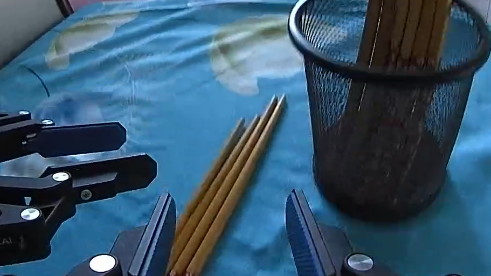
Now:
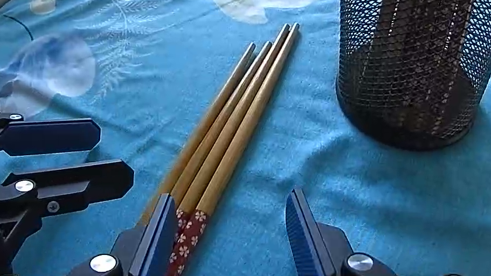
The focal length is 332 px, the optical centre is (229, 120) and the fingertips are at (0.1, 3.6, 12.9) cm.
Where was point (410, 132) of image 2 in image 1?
[374, 207]
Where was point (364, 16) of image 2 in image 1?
[330, 118]
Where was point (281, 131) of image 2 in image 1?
[260, 202]
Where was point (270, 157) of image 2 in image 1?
[249, 226]
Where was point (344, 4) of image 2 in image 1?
[313, 108]
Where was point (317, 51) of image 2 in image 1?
[300, 124]
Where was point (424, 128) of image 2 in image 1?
[385, 204]
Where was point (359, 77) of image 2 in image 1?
[329, 159]
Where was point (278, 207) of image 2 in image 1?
[254, 270]
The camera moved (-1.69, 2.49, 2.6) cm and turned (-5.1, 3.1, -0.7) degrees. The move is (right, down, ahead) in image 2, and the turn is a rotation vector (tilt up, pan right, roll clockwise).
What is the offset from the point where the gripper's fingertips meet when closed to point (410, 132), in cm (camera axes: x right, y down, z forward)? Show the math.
In image 1: (374, 207)
Lens distortion: too large to triangulate
Depth by eye: about 13.0 cm
Right of the camera: about 8.0 cm
Down from the camera: about 0.5 cm
Offset = (right, down, depth) - fingertips = (8.0, 0.5, 13.0) - (0.1, 3.6, 12.9) = (7.9, -3.1, 0.1) cm
Would the fingertips close on that exact spot? no
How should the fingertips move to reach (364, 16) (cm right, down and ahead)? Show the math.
In image 1: (330, 118)
Lens distortion: too large to triangulate
Depth by eye: about 11.6 cm
Right of the camera: about 5.2 cm
Down from the camera: about -4.0 cm
Offset = (right, down, depth) - fingertips = (5.2, -4.0, 11.6) - (0.1, 3.6, 12.9) = (5.1, -7.6, -1.3) cm
Would the fingertips close on that exact spot? no
